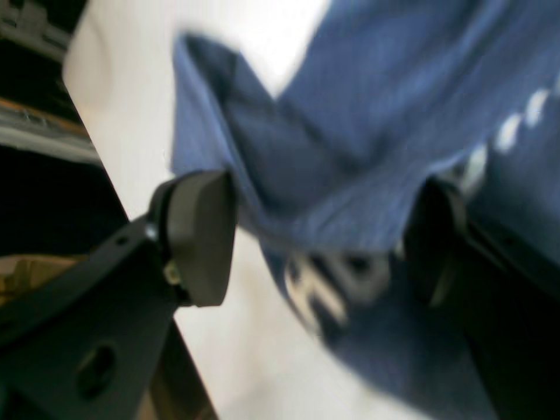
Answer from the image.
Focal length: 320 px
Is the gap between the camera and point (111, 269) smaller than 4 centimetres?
No
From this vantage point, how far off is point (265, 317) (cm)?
I'd say 21.9 centimetres.
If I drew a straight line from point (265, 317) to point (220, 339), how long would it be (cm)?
Best guess: 4.9 centimetres.
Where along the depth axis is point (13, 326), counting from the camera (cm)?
Maybe 5.5 centimetres.
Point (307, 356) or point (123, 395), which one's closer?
The nearer one is point (123, 395).
